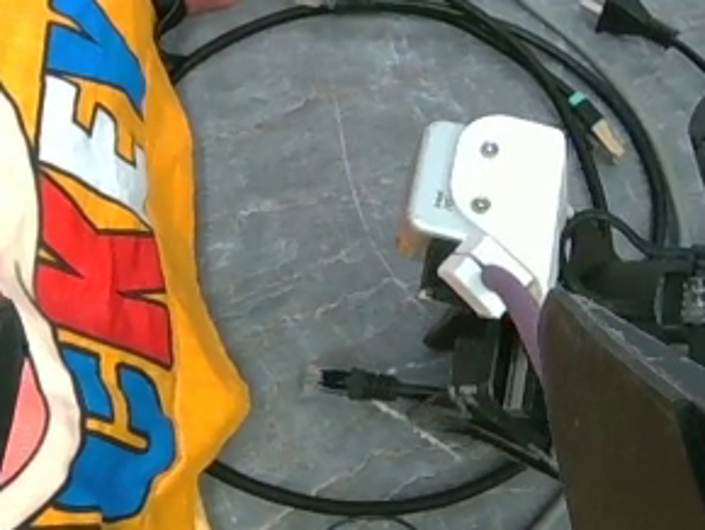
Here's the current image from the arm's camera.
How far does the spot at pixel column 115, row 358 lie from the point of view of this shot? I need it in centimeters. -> 33.0
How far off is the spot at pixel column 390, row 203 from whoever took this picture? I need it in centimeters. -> 49.0
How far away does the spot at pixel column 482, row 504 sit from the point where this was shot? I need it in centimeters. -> 43.4
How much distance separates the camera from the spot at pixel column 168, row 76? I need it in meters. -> 0.506
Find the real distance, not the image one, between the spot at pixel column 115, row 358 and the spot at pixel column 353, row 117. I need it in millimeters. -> 227
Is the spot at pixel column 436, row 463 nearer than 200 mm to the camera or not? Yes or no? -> No
